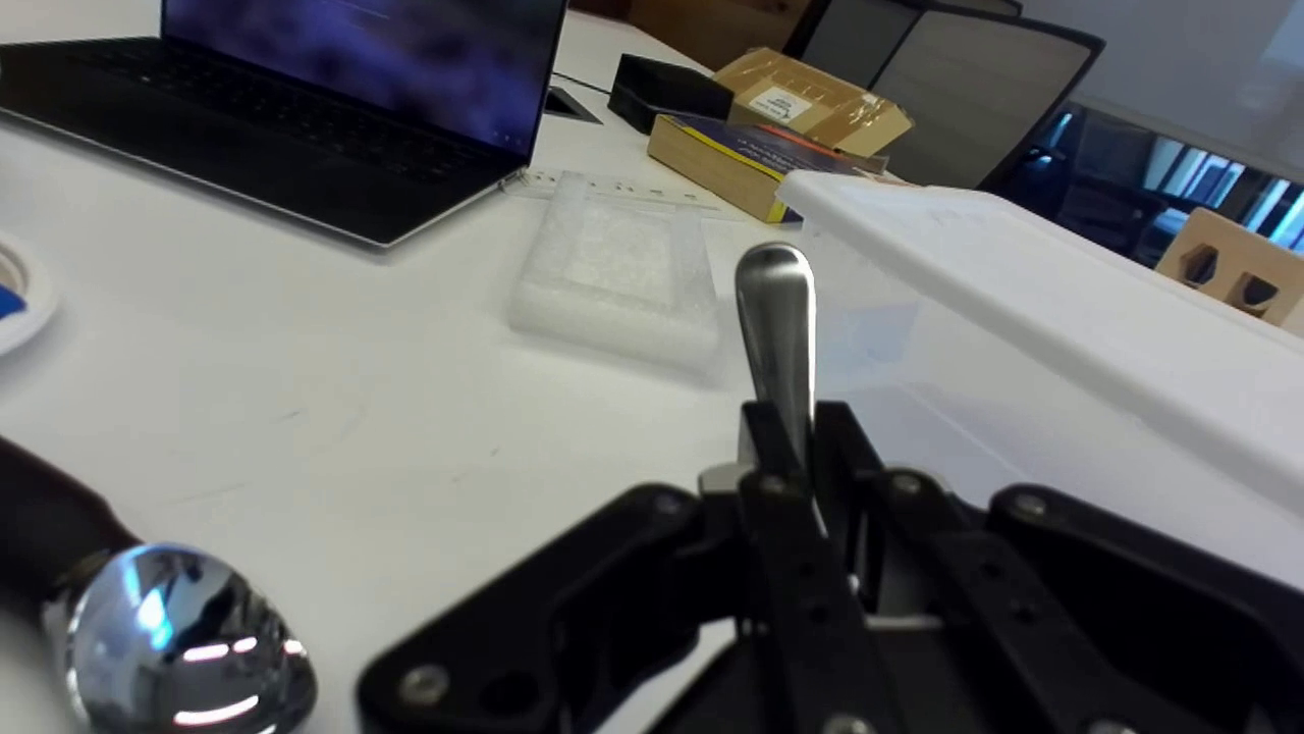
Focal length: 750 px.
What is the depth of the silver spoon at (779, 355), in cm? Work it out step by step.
True span ≈ 1.6 cm
Opposite edges: (746, 357), (815, 354)
Span in the image = √((815 - 746)² + (357 - 354)²) = 69 px
Distance from the camera = focal length · true span / span in the image = 750 · 1.6 / 69 = 17.4 cm
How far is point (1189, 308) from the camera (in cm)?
38.7
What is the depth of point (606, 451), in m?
0.341
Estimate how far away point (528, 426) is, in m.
0.340
